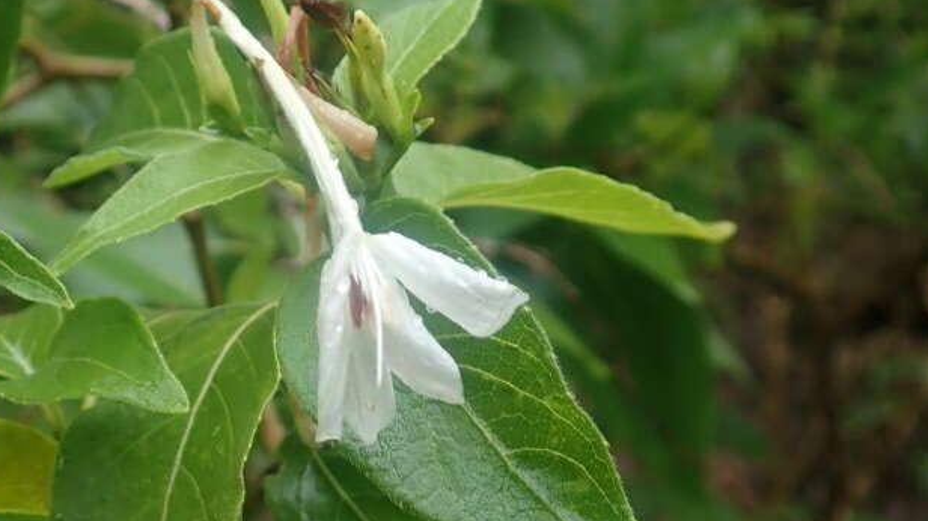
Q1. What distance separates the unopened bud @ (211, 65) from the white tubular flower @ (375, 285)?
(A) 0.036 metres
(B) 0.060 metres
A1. (A) 0.036 metres

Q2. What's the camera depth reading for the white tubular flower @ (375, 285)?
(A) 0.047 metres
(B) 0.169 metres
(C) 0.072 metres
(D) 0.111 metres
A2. (B) 0.169 metres

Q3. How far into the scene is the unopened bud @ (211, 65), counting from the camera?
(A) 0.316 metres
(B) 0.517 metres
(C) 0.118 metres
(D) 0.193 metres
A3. (D) 0.193 metres

